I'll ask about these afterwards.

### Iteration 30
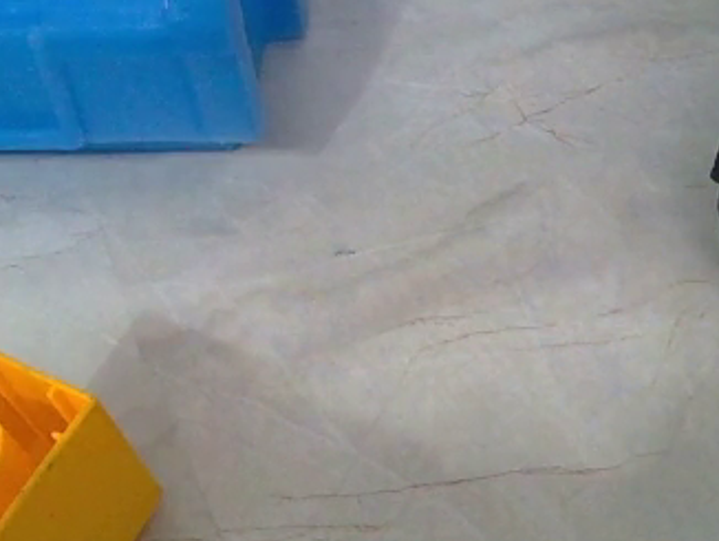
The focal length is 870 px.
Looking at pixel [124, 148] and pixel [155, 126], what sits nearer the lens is pixel [155, 126].

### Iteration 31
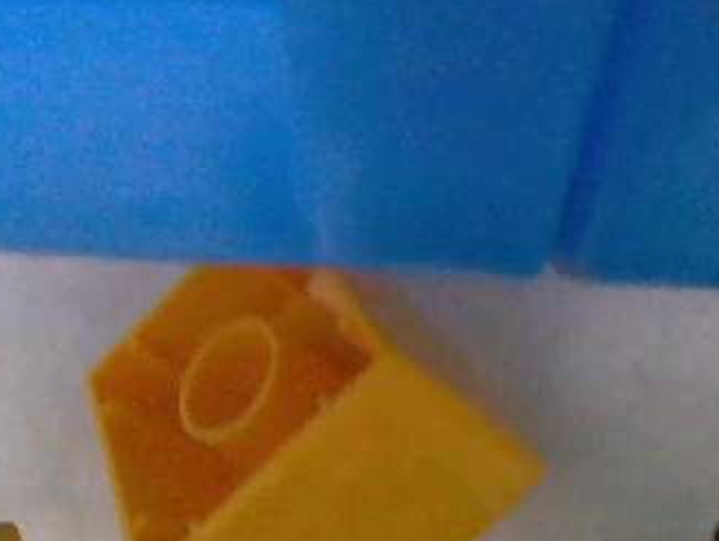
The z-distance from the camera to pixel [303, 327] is 3.3 inches.
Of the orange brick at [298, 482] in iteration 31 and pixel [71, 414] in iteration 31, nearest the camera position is the orange brick at [298, 482] in iteration 31.
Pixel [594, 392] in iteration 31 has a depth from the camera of 4.0 inches.

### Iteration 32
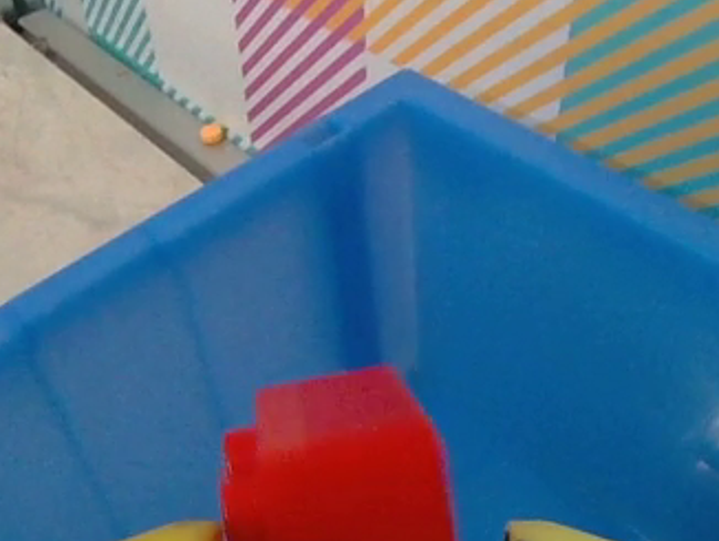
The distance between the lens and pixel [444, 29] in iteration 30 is 9.5 inches.

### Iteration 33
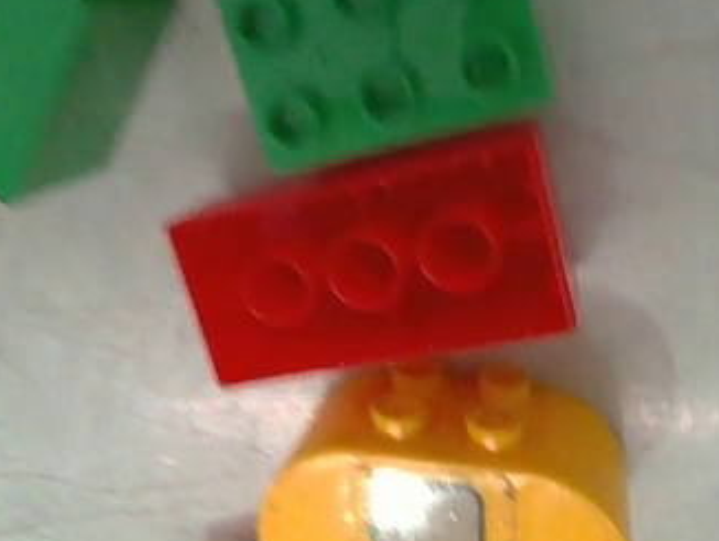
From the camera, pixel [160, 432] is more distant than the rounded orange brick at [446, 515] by 1.8 inches.
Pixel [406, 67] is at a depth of 5.3 inches.
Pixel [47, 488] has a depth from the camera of 8.0 inches.
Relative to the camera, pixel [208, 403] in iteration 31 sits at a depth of 3.4 inches.
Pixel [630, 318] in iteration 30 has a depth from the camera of 7.1 inches.
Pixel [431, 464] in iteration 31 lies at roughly 3.1 inches from the camera.
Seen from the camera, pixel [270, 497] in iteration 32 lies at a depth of 3.2 inches.
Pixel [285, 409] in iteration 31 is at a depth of 3.1 inches.
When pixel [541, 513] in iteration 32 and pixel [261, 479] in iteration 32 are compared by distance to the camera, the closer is pixel [261, 479] in iteration 32.
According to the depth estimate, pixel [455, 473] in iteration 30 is 6.5 inches from the camera.
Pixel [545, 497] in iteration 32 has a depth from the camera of 10.3 inches.
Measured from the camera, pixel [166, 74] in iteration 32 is 18.2 inches away.
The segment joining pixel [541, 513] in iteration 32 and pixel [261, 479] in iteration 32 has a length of 7.6 inches.
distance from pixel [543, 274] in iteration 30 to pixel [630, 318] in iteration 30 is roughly 0.8 inches
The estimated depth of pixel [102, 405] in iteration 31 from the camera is 3.7 inches.
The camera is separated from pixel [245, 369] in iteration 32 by 9.4 inches.
